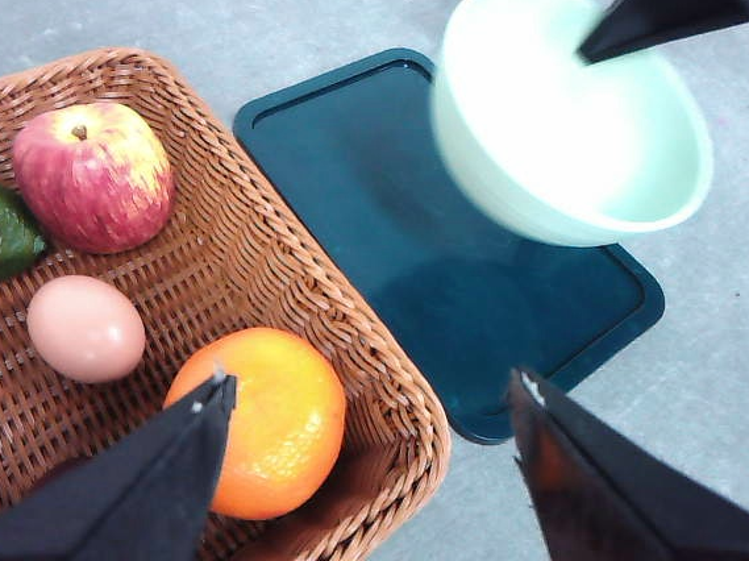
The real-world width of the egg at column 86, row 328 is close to 6 centimeters.
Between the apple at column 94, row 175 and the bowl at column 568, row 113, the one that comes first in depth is the apple.
